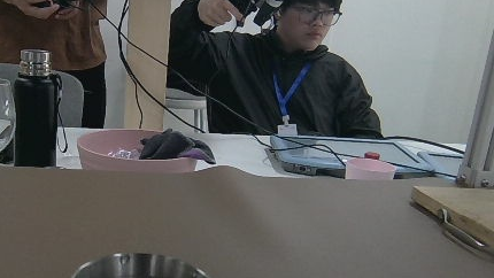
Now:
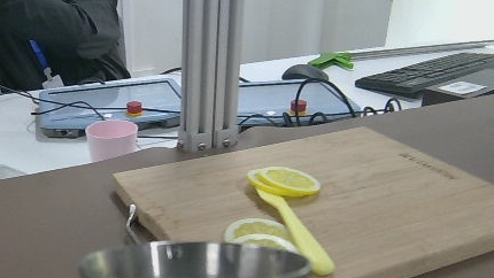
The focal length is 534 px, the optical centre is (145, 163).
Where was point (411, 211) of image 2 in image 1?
out of view
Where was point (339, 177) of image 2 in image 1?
out of view
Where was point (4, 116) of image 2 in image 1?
[238, 149]
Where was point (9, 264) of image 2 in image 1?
[346, 230]
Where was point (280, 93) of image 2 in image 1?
out of view
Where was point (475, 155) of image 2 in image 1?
out of view
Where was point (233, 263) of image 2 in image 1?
out of view
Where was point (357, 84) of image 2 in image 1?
out of view
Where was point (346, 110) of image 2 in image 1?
out of view
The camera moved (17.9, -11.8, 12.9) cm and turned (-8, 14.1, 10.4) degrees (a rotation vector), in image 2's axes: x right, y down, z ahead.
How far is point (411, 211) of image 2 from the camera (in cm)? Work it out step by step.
Match in image 1: out of view, so can't triangulate
Depth ~ 46.9 cm
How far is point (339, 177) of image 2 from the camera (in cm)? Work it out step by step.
Match in image 1: out of view, so can't triangulate
Depth ~ 53.3 cm
